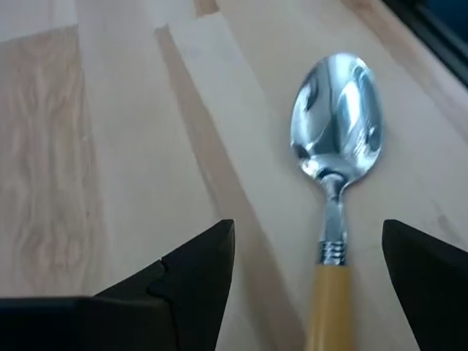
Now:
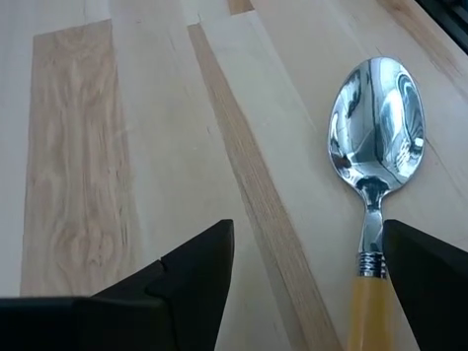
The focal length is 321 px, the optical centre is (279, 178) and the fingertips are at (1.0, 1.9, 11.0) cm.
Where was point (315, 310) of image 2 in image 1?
[280, 301]
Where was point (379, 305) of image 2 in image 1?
[341, 292]
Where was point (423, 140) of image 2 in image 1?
[376, 128]
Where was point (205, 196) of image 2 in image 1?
[173, 198]
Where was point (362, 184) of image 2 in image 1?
[323, 177]
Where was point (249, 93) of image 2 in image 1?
[215, 93]
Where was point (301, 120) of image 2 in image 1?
[266, 117]
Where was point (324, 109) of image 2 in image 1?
[288, 105]
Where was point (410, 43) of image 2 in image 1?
[372, 40]
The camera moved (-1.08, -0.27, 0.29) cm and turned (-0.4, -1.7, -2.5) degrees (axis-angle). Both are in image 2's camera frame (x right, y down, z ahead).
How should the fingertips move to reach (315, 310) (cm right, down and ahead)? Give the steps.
In image 1: (280, 301)
Lens distortion: small
Without the rotation = (280, 301) rotated by (0.4, 1.7, 2.5) degrees = (284, 299)
Shift in x = 284 - 315 = -31 px
Pixels from centre = 284 - 279 = 5 px
Depth = (focal length * move right - pixels from centre * move ahead) / shift = (321 * (-1.08) - 5 * 0.29) / (-31) = (-346.68 - 1.45) / (-31) = -348.13 / (-31) = 11.2 cm
Right of the camera = (x - centre x) * depth / focal length = (315 - 279) * 11.2 / 321 = 1.3 cm
Down from the camera = (y - centre y) * depth / focal length = (310 - 178) * 11.2 / 321 = 4.6 cm
From the fingertips = (right, down, depth) - fingertips = (1.3, 4.6, 11.2) - (1.0, 1.9, 11.0) = (0.3, 2.7, 0.2) cm
Between the fingers? no
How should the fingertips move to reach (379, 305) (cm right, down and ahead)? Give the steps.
In image 1: (341, 292)
Lens distortion: small
Without the rotation = (341, 292) rotated by (0.4, 1.7, 2.5) degrees = (346, 293)
Shift in x = 346 - 379 = -33 px
Pixels from centre = 346 - 279 = 67 px
Depth = (focal length * move right - pixels from centre * move ahead) / shift = (321 * (-1.08) - 67 * 0.29) / (-33) = (-346.68 - 19.43) / (-33) = -366.11 / (-33) = 11.1 cm
Right of the camera = (x - centre x) * depth / focal length = (379 - 279) * 11.1 / 321 = 3.5 cm
Down from the camera = (y - centre y) * depth / focal length = (305 - 178) * 11.1 / 321 = 4.4 cm
From the fingertips = (right, down, depth) - fingertips = (3.5, 4.4, 11.1) - (1.0, 1.9, 11.0) = (2.5, 2.5, 0.1) cm
Between the fingers? no
